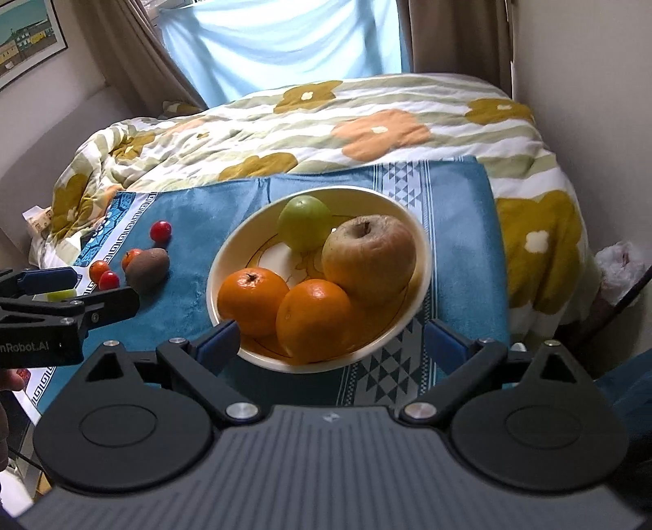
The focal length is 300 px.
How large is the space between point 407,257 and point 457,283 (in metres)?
0.064

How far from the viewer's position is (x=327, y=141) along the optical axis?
2.716ft

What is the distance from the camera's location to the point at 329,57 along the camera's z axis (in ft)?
4.405

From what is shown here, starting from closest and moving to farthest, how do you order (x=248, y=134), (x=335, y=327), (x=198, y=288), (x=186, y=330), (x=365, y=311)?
(x=335, y=327) → (x=365, y=311) → (x=186, y=330) → (x=198, y=288) → (x=248, y=134)

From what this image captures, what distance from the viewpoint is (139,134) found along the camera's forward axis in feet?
4.111

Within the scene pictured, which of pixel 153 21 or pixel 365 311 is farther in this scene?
pixel 153 21

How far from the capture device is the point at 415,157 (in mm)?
708

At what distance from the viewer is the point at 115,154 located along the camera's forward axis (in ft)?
3.541

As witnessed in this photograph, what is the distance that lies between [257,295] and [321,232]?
90 mm

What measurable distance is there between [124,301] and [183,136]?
3.894 ft

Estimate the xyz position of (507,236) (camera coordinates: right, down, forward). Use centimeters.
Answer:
(32.0, -2.5, 48.1)

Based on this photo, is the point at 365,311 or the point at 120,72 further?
the point at 120,72

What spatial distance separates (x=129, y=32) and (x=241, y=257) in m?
1.799

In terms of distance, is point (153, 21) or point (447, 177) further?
point (153, 21)

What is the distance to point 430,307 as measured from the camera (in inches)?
9.25

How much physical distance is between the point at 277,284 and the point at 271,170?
0.629 meters

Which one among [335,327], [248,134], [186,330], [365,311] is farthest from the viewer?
[248,134]

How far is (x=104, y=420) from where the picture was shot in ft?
0.139

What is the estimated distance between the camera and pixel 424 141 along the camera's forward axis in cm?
74.8

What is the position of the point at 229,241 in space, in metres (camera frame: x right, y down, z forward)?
(-0.102, -0.009, 0.296)

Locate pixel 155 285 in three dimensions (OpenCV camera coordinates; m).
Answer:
(-0.208, 0.042, 0.319)

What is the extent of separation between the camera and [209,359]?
97 millimetres

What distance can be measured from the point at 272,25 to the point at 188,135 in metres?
0.752
